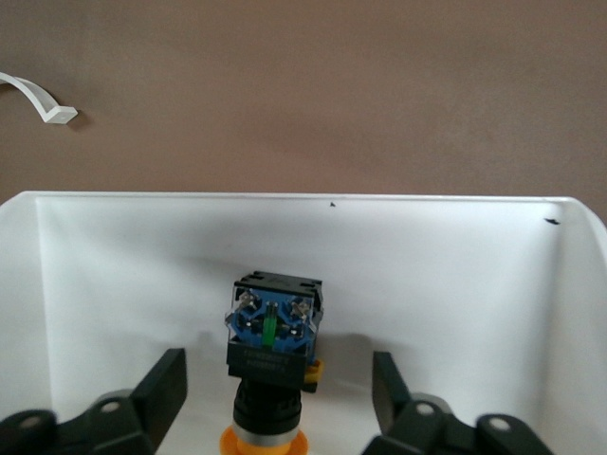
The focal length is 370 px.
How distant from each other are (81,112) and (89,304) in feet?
1.09

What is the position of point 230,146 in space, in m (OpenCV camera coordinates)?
(-0.079, -0.087, 0.385)

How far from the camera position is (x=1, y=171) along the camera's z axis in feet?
1.43

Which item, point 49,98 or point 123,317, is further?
point 49,98

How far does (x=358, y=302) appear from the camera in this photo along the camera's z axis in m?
0.16

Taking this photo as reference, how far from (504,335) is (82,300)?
0.627 ft

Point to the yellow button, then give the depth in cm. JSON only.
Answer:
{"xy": [270, 365], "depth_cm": 13.1}

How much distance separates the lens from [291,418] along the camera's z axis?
14.8cm

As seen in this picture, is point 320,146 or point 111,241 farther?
point 320,146

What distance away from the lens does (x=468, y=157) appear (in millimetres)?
348

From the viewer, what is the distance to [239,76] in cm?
37.4

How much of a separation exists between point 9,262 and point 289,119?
10.58 inches

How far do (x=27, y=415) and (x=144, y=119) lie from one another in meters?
0.35

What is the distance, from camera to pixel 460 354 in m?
0.17

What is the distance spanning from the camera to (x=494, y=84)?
1.101ft

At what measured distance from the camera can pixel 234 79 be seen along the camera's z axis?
14.76 inches

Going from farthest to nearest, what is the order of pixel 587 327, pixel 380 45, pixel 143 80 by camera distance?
1. pixel 143 80
2. pixel 380 45
3. pixel 587 327

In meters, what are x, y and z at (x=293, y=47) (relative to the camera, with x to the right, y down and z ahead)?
(-0.012, -0.179, 0.361)
